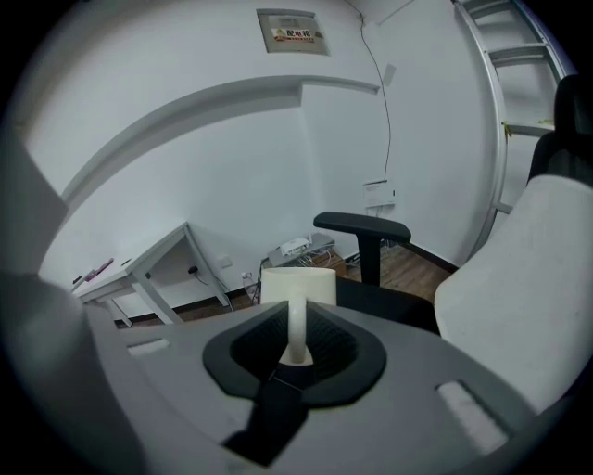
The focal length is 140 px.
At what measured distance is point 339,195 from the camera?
963mm

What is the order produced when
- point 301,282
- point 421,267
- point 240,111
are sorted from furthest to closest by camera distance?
point 421,267, point 240,111, point 301,282

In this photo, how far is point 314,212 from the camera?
3.329 ft

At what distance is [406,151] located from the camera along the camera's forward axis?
2.481 ft

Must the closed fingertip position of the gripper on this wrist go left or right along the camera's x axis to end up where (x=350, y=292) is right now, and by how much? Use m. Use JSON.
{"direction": "right", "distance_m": 0.139}

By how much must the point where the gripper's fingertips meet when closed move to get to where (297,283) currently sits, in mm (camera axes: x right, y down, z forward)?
(6, -13, 4)

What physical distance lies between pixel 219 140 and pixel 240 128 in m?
0.148

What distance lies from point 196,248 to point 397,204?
1575 mm

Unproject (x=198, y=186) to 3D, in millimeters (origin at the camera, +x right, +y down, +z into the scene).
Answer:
(-628, -293, 736)

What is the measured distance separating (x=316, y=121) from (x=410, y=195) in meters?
0.862

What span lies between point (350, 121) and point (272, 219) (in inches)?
34.65

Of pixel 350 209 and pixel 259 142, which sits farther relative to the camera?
pixel 350 209

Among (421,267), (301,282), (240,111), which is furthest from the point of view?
(421,267)

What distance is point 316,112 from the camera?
29.33 inches

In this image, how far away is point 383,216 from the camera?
3.393 feet

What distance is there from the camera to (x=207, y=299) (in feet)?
3.241

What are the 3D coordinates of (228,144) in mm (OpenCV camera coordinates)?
(-431, -544, 707)

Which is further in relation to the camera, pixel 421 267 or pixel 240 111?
pixel 421 267

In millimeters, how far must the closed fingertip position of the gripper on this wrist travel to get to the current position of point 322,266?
750

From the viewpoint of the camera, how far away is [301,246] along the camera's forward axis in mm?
854

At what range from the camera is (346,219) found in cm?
33.3

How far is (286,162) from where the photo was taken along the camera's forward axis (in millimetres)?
848

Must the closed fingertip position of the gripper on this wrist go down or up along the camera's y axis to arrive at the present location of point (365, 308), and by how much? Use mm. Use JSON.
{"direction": "down", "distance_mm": 121}

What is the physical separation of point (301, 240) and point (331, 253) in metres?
0.209

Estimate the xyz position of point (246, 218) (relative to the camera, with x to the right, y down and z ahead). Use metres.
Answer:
(-0.355, -0.103, 0.890)

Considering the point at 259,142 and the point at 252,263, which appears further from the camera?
the point at 252,263

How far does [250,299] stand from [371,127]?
5.213ft
